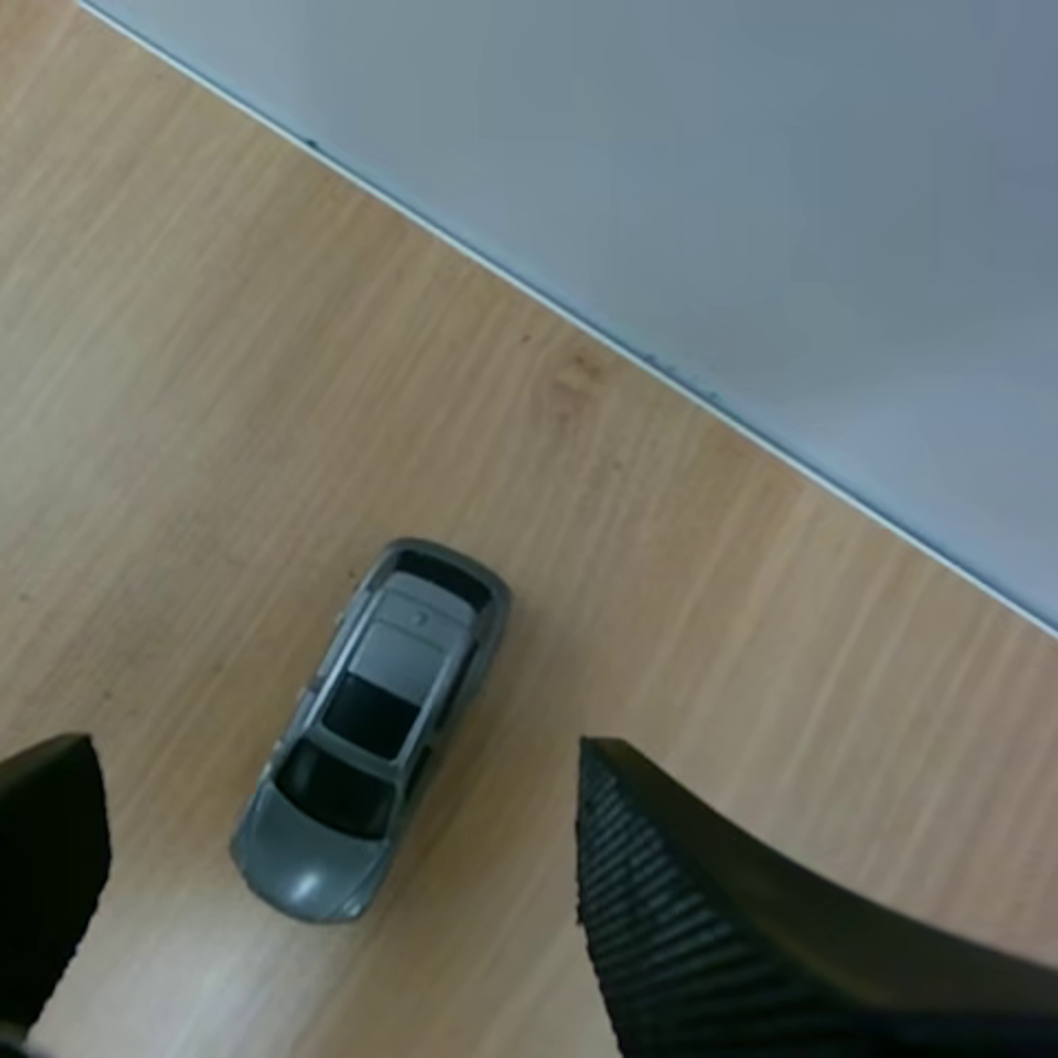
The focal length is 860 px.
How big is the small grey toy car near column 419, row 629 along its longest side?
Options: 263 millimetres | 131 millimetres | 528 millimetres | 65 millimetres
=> 65 millimetres
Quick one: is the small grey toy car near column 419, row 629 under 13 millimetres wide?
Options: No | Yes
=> No
